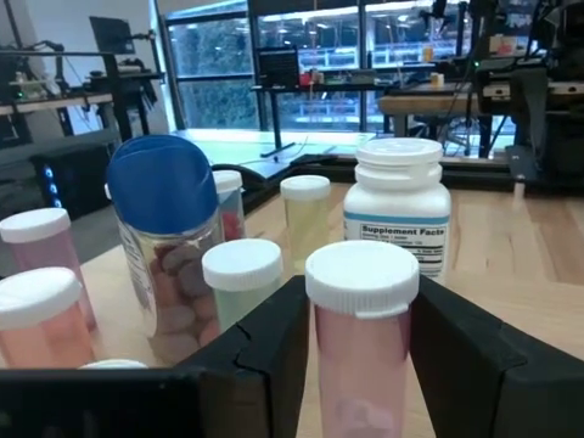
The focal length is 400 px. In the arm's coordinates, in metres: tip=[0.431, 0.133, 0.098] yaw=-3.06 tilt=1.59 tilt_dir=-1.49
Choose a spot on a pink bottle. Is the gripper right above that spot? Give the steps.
Pink bottle: pixel (359, 329)
Spot straight below the gripper: (354, 291)
Offset right in the picture ~ -0.001 m
Offset up in the picture ~ -0.024 m
Picture right, in the arm's axes = (cos(yaw), sin(yaw)) = (cos(-3.06), sin(-3.06)) = (-0.997, -0.082)
Picture up, in the arm's axes = (-sin(yaw), cos(yaw)) = (0.082, -0.997)
Move = offset right * picture right + offset up * picture up = -0.001 * (-0.997, -0.082) + (-0.024) * (0.082, -0.997) = (-0.001, 0.024) m
New position = tip + move = (0.431, 0.133) + (-0.001, 0.024) = (0.430, 0.157) m
Distance to move = sqrt((-0.001)**2 + 0.024**2) = 0.024 m
Lined up (within 0.02 m)? 0.024 >= 0.02, so no
